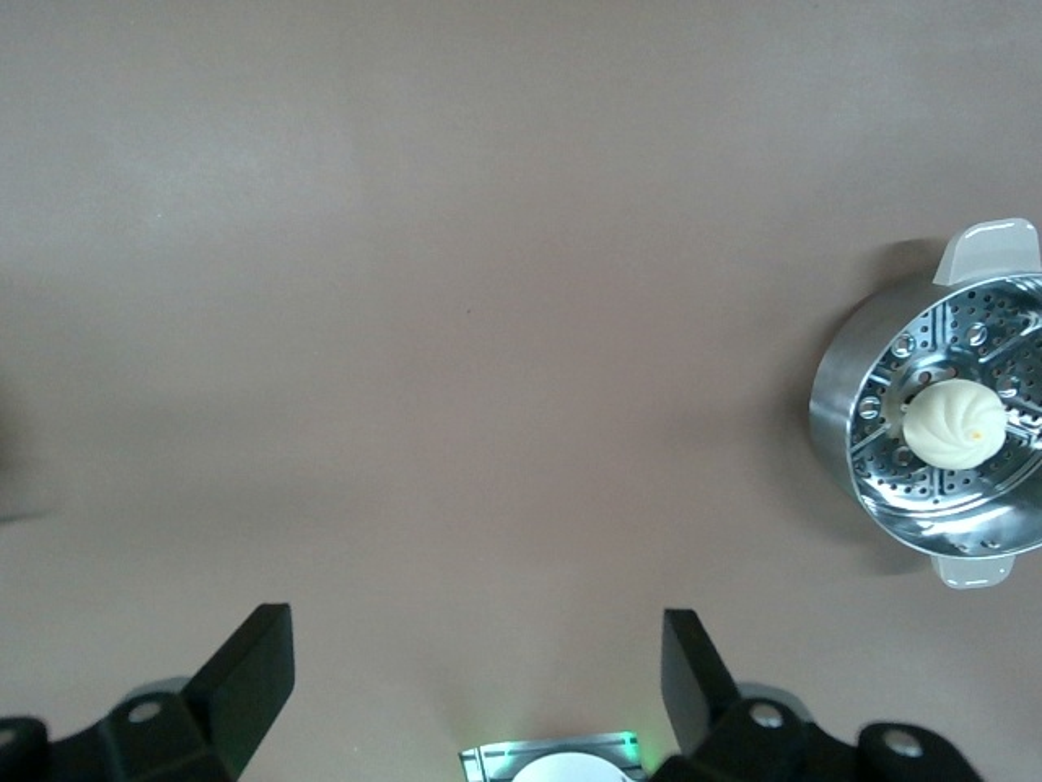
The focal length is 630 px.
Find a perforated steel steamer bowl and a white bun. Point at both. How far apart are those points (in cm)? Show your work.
Perforated steel steamer bowl: at (845, 408), depth ≈ 49.9 cm
White bun: at (956, 421), depth ≈ 52.3 cm
Difference in the image plane ≈ 10.7 cm
Depth difference = 52.3 - 49.9 = 2.4 cm
Straight-line distance = sqrt(difference in the image plane^2 + depth difference^2) = sqrt(10.7^2 + 2.4^2) = 11.0 cm
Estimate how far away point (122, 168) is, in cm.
52.6
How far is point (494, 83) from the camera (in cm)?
50.2
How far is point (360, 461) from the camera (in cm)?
60.0
